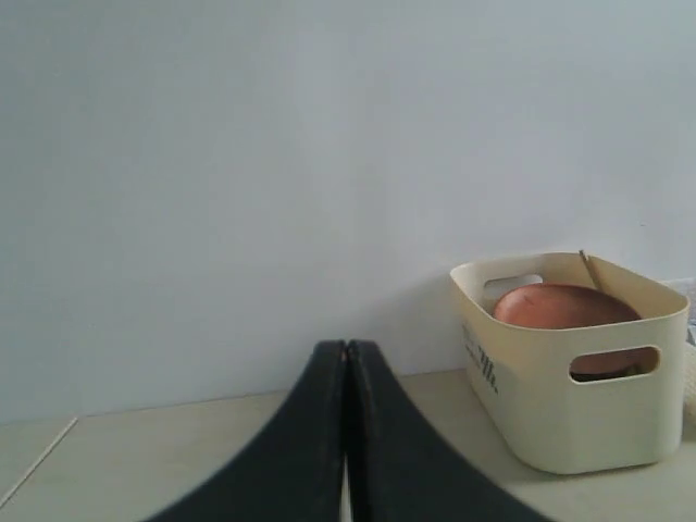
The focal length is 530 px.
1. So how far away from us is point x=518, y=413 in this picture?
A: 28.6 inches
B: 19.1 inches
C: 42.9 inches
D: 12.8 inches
B
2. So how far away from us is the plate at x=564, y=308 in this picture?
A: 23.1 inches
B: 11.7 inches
A
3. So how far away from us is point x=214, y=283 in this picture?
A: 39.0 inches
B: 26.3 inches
B
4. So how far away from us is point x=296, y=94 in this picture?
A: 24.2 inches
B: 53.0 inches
A
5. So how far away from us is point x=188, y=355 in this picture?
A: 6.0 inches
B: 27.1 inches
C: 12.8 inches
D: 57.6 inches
B
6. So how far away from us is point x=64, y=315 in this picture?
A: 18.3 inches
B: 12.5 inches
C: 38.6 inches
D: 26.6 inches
D
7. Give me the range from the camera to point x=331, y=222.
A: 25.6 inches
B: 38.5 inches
A
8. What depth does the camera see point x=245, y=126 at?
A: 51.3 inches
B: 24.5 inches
B
